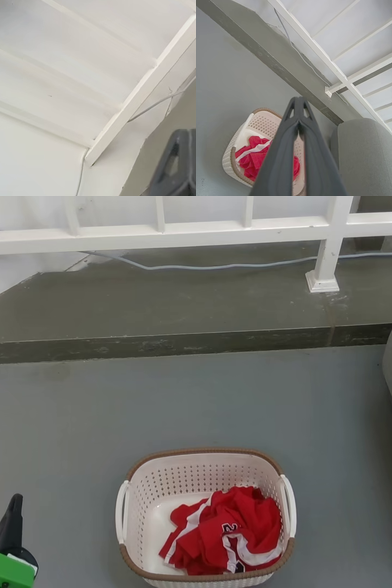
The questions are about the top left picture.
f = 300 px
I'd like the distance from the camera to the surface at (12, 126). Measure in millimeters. 1050
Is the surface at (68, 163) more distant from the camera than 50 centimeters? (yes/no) yes
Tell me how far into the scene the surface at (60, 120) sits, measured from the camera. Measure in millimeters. 1087
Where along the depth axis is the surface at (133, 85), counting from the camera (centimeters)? 113.9
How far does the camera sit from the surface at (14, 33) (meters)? 1.060
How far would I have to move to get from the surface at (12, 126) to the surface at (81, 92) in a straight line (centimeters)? 24.1
